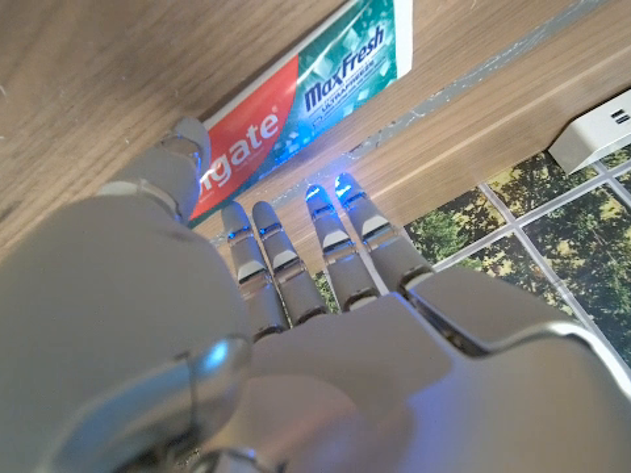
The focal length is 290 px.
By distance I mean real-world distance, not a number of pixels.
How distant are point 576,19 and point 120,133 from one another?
293 mm

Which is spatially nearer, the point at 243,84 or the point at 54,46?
the point at 54,46

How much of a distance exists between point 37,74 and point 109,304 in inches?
4.36

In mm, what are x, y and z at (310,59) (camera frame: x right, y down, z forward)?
(-2, -73, 134)

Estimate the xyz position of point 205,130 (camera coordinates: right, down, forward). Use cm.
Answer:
(-5.0, -4.4, 13.3)

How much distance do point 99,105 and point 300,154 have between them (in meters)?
0.117

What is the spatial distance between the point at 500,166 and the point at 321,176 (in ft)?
0.988

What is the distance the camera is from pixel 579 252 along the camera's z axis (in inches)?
15.40

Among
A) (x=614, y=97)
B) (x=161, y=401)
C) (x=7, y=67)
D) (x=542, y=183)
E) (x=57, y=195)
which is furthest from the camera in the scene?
(x=542, y=183)

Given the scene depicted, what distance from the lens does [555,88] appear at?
0.934 feet

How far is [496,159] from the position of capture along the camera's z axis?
383mm

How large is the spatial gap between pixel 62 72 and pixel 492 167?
44.5cm

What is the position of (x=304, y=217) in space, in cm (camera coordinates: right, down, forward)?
(-1.2, -1.7, 29.8)

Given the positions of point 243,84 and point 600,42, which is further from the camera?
point 600,42

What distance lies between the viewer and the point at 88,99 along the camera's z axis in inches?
4.74

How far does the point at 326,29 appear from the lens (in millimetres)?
130

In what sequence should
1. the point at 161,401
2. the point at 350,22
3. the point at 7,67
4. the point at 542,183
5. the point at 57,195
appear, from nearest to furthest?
the point at 161,401
the point at 7,67
the point at 350,22
the point at 57,195
the point at 542,183

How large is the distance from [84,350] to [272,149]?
12.7 cm

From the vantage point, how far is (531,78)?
249 mm

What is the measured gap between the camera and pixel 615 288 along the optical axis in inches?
14.56

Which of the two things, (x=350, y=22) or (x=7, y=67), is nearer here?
(x=7, y=67)

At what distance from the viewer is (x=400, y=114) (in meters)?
0.218

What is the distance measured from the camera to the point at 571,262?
1.283 ft
